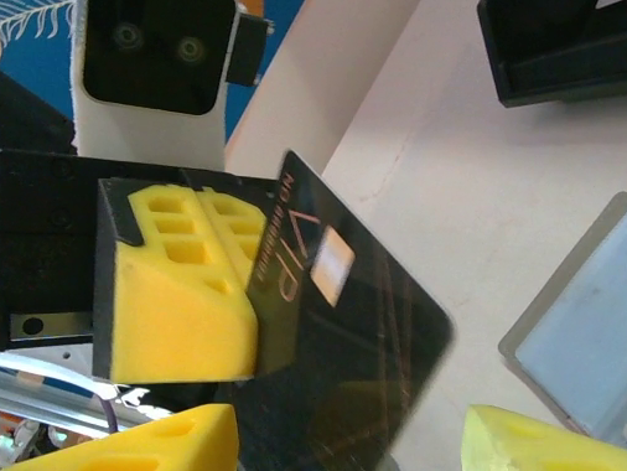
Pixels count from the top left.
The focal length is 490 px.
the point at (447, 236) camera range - 361 mm
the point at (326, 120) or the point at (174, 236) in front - The point at (174, 236)
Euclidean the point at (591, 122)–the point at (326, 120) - 488 mm
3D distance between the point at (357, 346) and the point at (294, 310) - 20 mm
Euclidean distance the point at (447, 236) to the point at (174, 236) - 272 mm
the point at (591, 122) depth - 284 mm
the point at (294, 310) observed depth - 92 mm
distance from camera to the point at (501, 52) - 310 mm
